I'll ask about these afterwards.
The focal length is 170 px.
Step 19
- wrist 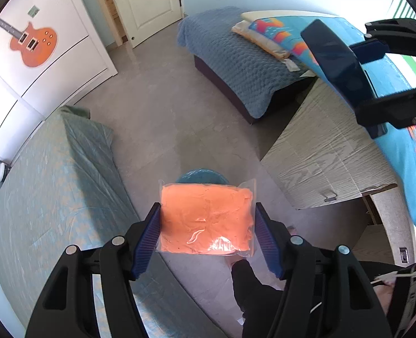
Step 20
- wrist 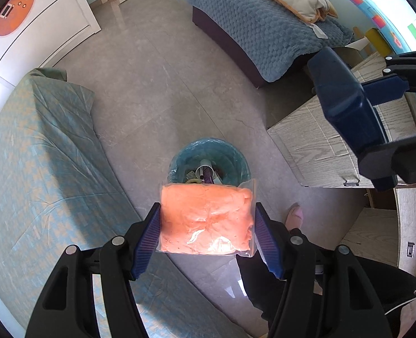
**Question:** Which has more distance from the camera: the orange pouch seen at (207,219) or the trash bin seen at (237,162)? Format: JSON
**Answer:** {"value": "trash bin"}

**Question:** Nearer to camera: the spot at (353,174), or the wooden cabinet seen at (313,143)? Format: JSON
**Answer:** {"value": "spot at (353,174)"}

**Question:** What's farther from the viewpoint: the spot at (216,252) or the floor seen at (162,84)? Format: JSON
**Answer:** {"value": "floor seen at (162,84)"}

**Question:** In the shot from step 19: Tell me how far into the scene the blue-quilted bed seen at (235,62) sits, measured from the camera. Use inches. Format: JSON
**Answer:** {"value_in": 27.3}

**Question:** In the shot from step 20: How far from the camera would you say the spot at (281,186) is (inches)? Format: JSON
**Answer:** {"value_in": 32.2}

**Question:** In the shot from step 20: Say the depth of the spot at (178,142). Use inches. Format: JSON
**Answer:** {"value_in": 30.9}

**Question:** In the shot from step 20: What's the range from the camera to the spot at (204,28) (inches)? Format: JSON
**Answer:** {"value_in": 31.4}

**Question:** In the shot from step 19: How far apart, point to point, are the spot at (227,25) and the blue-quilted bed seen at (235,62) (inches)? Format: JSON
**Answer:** {"value_in": 11.6}

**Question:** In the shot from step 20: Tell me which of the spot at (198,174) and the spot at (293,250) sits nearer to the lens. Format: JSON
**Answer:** {"value": "spot at (293,250)"}

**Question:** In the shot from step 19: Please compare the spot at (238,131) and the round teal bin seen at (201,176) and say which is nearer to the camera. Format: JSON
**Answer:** {"value": "round teal bin seen at (201,176)"}

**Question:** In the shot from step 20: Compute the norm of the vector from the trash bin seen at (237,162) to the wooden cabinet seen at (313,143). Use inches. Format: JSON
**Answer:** {"value_in": 11.9}

